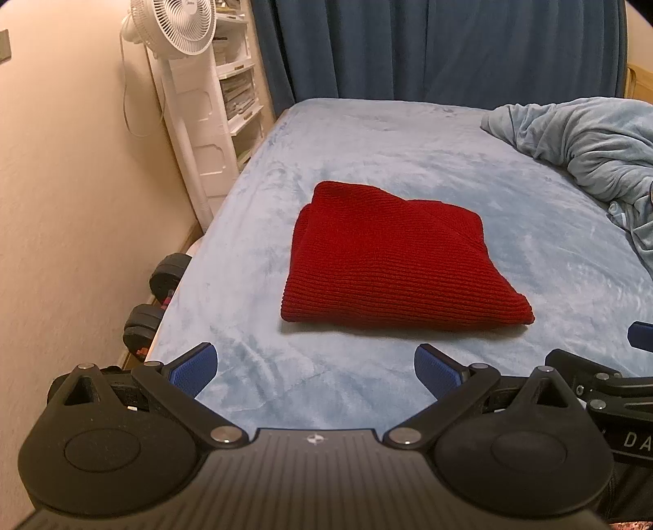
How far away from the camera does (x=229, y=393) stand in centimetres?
31.2

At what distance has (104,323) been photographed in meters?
0.711

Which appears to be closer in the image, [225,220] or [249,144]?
[225,220]

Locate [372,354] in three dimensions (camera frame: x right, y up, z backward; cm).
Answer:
(6.2, -9.6, -34.3)

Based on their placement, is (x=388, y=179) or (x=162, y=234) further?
(x=162, y=234)

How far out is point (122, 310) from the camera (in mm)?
796

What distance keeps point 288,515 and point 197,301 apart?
1.404 ft

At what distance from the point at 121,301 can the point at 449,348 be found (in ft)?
2.940

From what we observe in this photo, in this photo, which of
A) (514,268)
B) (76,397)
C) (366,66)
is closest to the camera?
(76,397)

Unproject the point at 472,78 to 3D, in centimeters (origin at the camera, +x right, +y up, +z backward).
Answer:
(72.7, 91.9, -109.0)

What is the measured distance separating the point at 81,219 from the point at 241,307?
601 mm

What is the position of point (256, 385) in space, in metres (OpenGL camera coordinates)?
(-0.070, -0.127, -0.318)

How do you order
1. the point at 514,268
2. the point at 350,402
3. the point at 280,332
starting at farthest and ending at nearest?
the point at 514,268
the point at 280,332
the point at 350,402

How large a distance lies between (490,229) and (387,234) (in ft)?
0.894

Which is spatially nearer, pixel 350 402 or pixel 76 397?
pixel 76 397

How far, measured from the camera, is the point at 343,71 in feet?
3.867

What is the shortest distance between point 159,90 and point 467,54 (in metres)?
1.332

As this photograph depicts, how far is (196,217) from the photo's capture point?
127.6 centimetres

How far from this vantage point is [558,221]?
20.47 inches

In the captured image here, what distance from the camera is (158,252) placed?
1003 millimetres

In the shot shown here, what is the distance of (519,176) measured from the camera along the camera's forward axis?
67.6cm

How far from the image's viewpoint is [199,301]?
427 millimetres

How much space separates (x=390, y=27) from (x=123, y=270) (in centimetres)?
144.1
